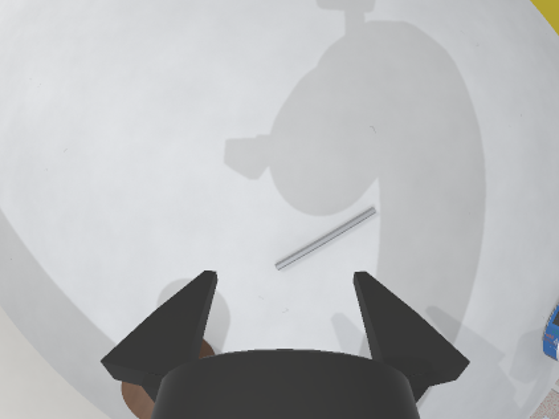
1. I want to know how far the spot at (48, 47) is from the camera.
188 millimetres
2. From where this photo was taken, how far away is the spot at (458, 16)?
201 millimetres
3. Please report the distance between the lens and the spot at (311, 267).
204 millimetres
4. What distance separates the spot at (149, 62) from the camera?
194 millimetres
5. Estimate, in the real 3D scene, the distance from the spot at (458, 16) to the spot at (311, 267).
287 millimetres
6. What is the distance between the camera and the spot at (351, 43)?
199 millimetres
